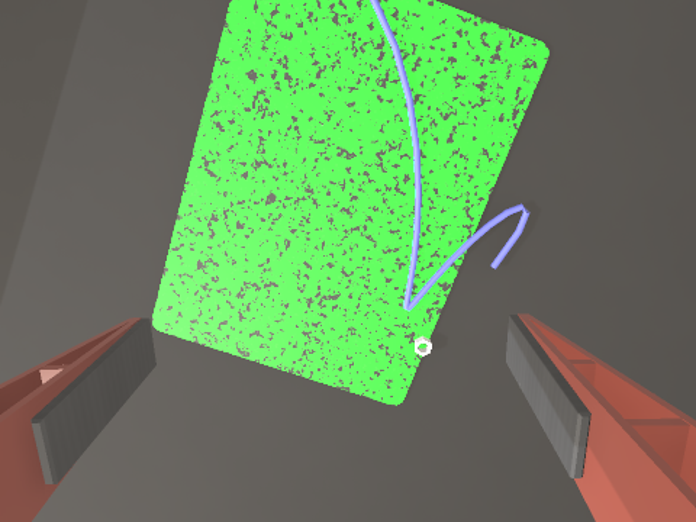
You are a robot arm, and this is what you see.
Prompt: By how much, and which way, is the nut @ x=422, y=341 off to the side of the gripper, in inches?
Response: right 2.1 in

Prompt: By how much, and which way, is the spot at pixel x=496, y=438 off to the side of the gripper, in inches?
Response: right 4.8 in

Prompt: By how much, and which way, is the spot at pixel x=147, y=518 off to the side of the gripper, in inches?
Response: left 7.8 in

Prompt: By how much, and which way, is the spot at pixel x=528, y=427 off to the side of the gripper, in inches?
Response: right 5.9 in

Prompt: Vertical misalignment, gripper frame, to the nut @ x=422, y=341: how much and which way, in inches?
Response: down 4.7 in

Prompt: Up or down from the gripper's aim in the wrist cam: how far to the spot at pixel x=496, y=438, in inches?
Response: down 8.6 in

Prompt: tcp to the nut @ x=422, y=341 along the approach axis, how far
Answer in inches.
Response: around 9.1 in

